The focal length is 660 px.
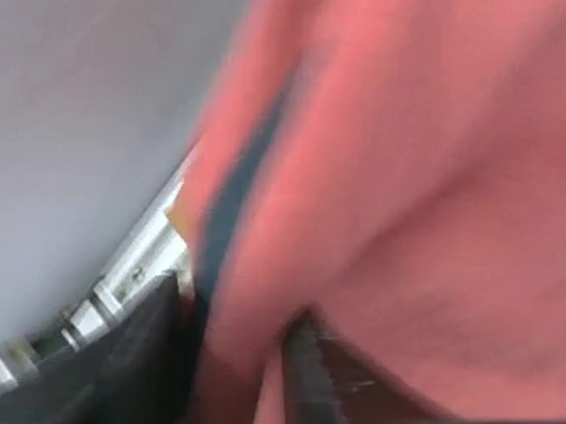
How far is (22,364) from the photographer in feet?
1.417

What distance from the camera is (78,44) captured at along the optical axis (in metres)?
0.257

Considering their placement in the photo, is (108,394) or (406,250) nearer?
(108,394)

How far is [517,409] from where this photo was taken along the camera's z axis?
0.213 metres

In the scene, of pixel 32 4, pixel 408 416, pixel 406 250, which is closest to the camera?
pixel 408 416

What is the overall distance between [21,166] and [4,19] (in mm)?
82

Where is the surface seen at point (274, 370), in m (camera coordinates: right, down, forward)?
(-0.002, 0.030, 0.126)

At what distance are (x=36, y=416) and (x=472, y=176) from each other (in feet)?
0.468

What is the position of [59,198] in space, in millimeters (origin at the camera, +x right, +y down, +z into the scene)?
(-112, -7, 329)

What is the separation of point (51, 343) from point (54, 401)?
390mm

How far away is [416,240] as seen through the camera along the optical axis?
181mm

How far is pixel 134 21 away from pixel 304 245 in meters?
0.177

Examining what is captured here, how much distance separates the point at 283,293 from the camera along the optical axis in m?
0.124

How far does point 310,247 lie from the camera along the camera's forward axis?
5.05 inches

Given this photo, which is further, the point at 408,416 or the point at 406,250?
the point at 406,250

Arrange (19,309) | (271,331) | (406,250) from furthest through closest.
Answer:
1. (19,309)
2. (406,250)
3. (271,331)

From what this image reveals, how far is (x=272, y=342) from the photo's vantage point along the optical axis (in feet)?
0.405

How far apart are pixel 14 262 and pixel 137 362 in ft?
0.919

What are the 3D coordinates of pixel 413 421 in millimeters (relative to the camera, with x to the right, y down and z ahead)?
(15, 24, 75)

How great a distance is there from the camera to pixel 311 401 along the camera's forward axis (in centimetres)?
8.2

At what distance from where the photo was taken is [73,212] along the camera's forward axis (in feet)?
1.139

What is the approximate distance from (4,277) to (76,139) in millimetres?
102
